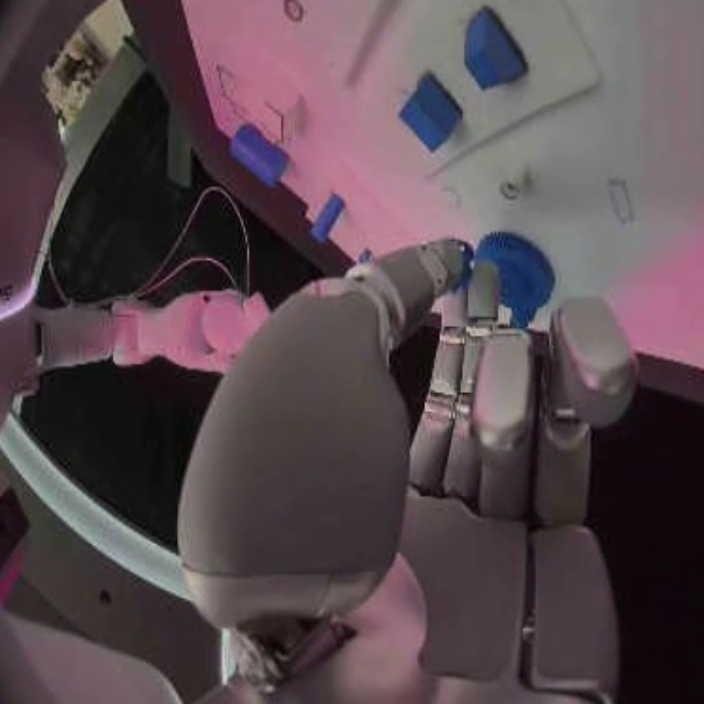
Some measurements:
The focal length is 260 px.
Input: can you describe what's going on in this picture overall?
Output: a grey robotic hand is reaching toward a pale work surface with its thumb and fingers close to a round blue toothed piece. several other blue pieces, some blocky and some cylindrical, sit around the surface. part of the scene is tinted pink, and another robot arm or hand shows on the left.
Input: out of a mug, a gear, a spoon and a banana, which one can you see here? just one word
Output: gear
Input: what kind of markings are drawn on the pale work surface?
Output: it has thin dark outlines on it, including small rectangles.
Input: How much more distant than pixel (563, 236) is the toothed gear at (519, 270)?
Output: 3.2 cm
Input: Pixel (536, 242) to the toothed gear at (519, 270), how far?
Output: 1.9 cm
